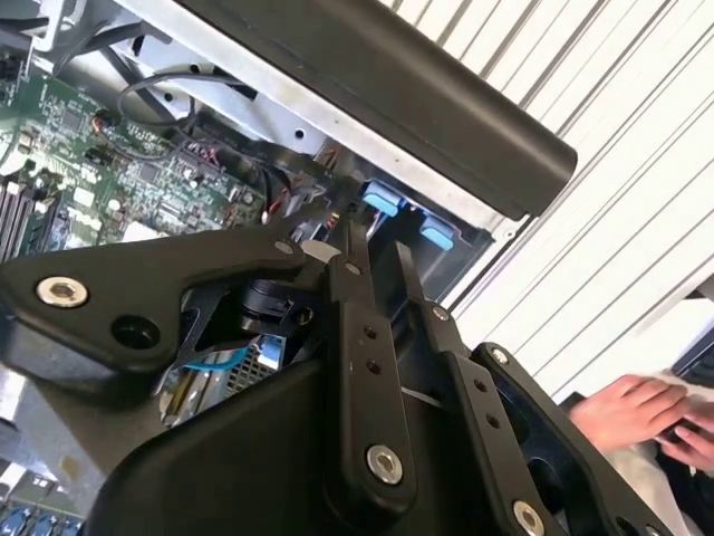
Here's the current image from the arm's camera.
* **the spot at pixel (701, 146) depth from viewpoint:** 34 cm
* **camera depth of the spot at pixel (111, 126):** 31 cm
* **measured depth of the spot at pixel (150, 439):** 6 cm
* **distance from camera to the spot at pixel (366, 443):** 7 cm
